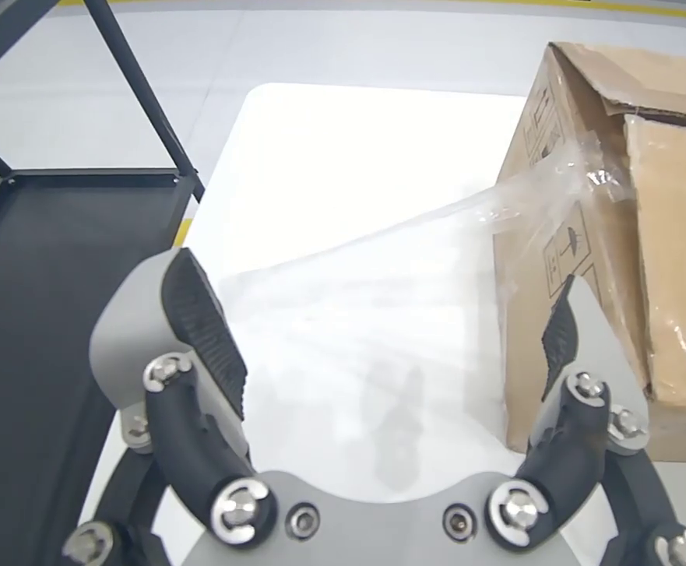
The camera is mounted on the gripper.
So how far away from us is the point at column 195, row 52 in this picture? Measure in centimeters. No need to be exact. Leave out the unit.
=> 168
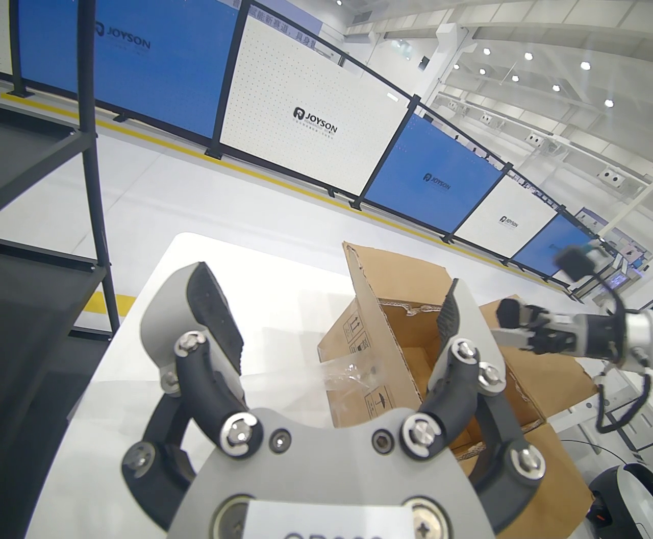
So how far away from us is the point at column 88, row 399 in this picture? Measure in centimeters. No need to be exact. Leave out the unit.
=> 28
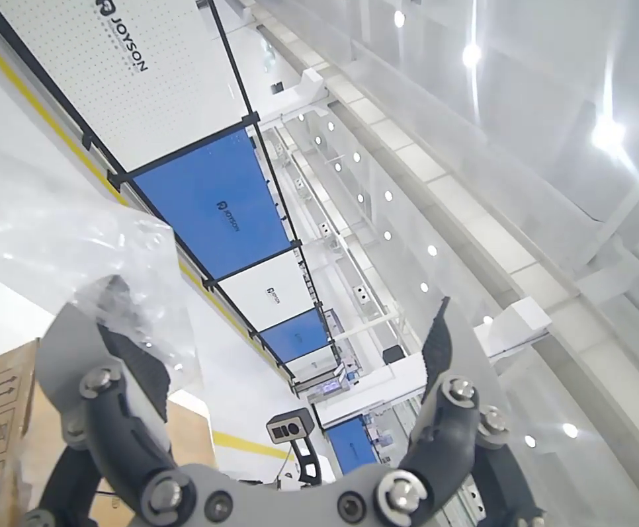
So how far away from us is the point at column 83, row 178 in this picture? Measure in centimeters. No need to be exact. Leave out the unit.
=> 178
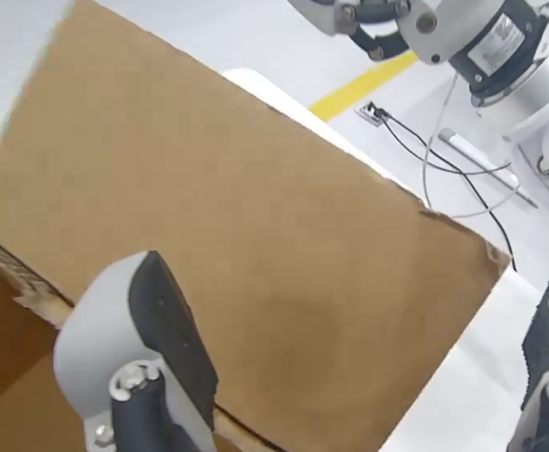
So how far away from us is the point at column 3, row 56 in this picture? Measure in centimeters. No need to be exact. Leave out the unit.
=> 148
